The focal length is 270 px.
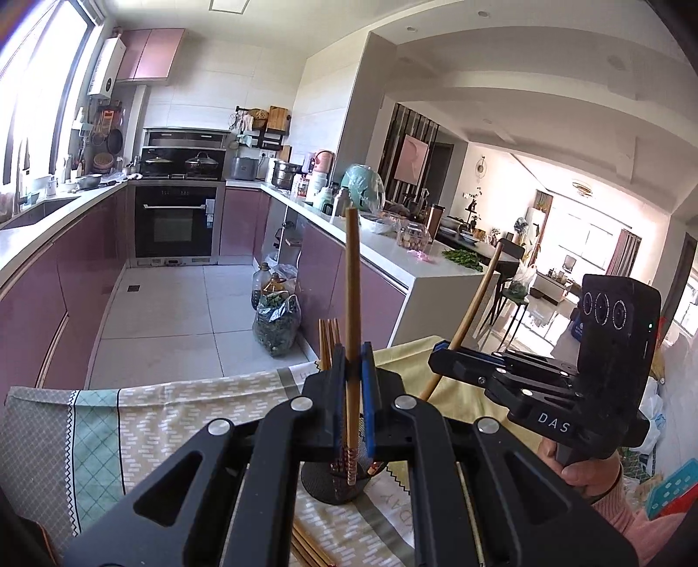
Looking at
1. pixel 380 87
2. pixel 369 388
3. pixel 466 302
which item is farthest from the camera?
pixel 380 87

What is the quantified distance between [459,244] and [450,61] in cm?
174.5

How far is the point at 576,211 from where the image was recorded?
14.404ft

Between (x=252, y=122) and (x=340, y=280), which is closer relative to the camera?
(x=340, y=280)

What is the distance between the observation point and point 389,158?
11.256ft

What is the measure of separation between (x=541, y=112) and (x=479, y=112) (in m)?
1.177

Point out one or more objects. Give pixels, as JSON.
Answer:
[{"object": "upright chopstick", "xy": [351, 279]}]

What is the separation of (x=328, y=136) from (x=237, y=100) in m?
1.271

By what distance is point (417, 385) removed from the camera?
476 mm

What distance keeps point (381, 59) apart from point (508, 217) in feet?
16.645

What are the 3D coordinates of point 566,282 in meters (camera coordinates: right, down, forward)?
(4.009, 0.010, 3.802)

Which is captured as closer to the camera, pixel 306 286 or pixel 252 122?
pixel 306 286

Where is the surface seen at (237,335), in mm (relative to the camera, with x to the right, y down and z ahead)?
(-707, 331, 1543)

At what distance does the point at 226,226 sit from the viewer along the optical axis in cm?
219.5

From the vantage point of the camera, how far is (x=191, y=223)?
1.998m

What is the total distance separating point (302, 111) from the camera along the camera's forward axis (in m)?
2.250

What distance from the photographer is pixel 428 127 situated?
3.517 m

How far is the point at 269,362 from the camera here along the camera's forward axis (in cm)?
141.6
